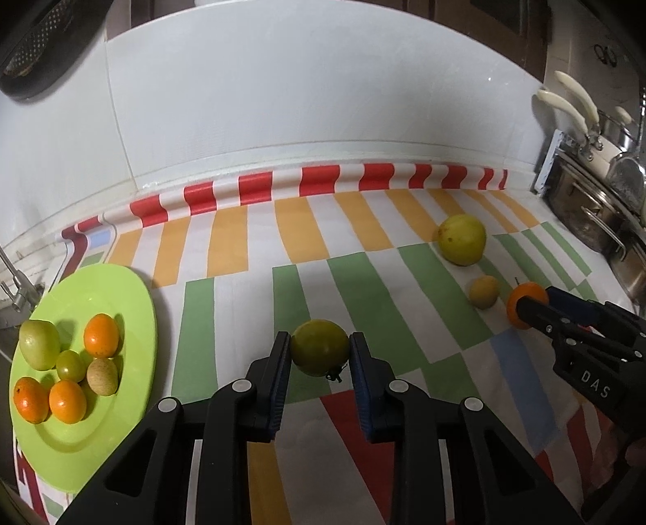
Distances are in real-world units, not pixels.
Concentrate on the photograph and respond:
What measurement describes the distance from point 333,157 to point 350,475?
306 millimetres

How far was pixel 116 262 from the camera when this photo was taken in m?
0.213

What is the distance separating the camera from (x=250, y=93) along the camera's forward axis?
8.46 inches

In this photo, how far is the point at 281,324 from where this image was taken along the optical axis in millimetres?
173

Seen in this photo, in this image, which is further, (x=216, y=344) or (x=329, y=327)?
(x=216, y=344)

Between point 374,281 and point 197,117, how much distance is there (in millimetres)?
249

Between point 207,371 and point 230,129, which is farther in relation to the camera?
point 230,129

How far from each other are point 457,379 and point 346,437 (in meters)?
0.086

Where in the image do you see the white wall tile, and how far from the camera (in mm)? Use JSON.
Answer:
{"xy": [282, 100], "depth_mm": 231}

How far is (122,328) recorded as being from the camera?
0.147 meters

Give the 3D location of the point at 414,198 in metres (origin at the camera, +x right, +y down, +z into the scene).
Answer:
(0.121, -0.086, 0.310)

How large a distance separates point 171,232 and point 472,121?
17.41 inches

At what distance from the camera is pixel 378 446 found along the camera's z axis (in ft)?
0.373

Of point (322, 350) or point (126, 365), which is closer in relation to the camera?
point (322, 350)

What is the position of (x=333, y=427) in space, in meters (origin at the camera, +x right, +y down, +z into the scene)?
(0.006, 0.095, 0.123)

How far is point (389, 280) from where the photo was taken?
8.11 inches

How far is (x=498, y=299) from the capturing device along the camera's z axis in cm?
19.3

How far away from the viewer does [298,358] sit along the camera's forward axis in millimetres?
105
